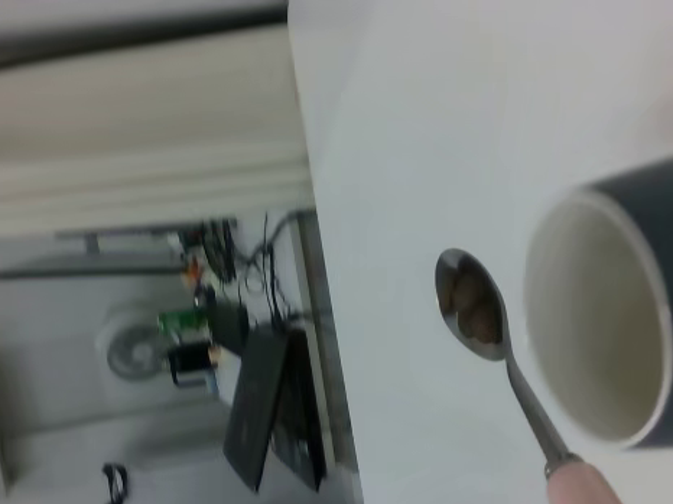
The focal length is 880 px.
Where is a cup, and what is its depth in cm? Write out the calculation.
Position in the image: (643, 260)
Endpoints: (640, 169), (640, 445)
Size in pixels = 445 - 169 = 276 px
True size ≈ 7.7 cm
Depth = focal length · true size / size in pixels = 880 · 7.7 / 276 = 24.6 cm
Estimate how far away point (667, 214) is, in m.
0.23
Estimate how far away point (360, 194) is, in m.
0.72
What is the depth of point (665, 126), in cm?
34.4
